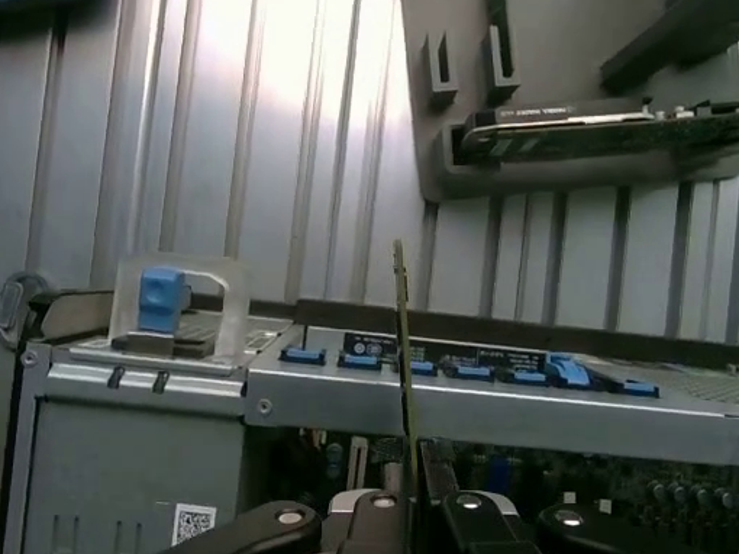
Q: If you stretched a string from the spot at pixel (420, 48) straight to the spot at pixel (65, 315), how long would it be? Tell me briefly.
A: Roughly 25.1 cm in a straight line.
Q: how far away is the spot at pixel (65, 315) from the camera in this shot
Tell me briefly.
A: About 19.3 cm.
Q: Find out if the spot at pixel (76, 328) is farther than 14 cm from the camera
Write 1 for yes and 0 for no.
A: 1
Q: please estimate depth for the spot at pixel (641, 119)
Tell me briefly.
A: I'd say 27.0 cm.
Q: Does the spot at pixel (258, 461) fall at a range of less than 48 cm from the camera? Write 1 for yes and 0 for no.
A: 1
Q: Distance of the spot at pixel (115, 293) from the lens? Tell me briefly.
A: Maybe 21.0 cm.
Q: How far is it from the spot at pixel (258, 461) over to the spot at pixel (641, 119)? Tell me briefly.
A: I get 23.3 cm.
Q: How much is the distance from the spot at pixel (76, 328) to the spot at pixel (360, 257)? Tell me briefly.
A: Roughly 17.9 cm in a straight line.
